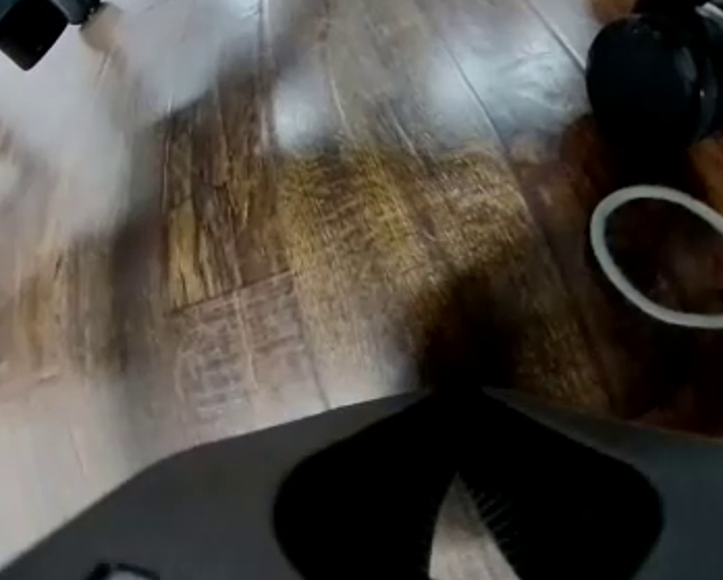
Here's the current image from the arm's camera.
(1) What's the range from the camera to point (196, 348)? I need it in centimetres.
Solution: The camera is 14.0 centimetres from point (196, 348).
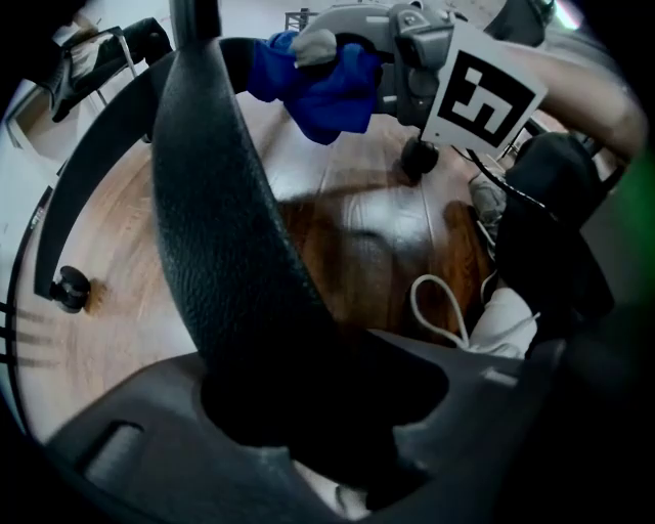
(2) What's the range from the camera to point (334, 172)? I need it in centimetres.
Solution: The camera is 21.2 centimetres from point (334, 172).
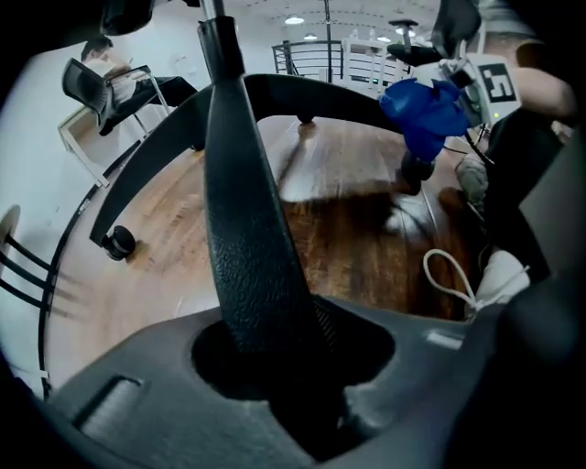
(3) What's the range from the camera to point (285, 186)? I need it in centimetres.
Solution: The camera is 23.1 centimetres from point (285, 186).
